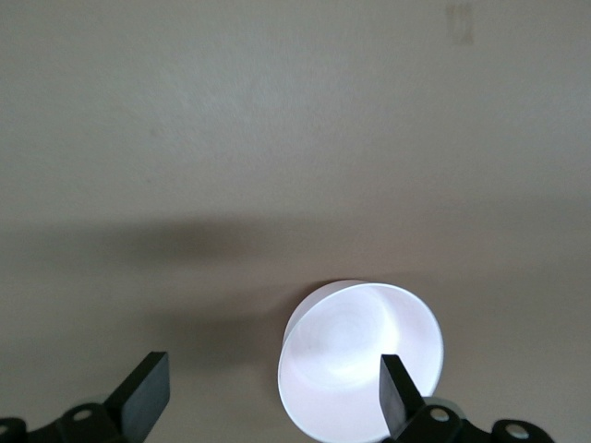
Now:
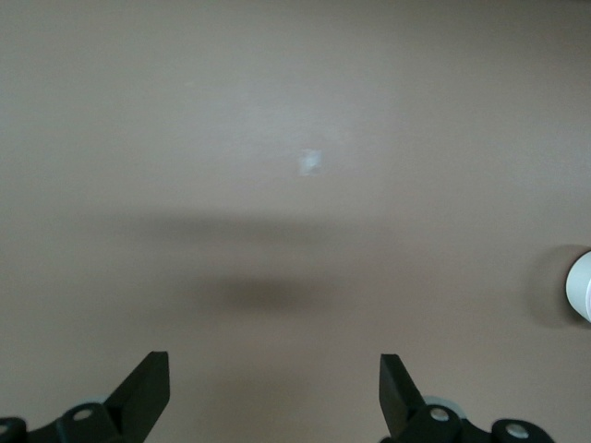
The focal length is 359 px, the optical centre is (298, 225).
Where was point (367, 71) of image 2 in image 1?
out of view
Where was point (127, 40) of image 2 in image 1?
out of view
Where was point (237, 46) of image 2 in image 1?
out of view
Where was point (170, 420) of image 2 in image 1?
out of view
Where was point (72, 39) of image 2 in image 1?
out of view
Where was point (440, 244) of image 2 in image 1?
out of view
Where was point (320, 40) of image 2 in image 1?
out of view
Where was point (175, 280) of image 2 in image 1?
[269, 233]
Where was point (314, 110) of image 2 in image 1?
out of view
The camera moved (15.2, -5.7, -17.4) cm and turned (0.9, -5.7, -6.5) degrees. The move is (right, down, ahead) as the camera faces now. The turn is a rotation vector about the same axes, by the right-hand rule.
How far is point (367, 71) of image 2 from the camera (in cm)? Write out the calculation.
In image 1: out of view, so can't triangulate
Depth by eye ≈ 41.6 cm
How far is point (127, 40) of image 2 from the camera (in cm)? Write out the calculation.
In image 1: out of view, so can't triangulate
Depth by eye ≈ 38.7 cm
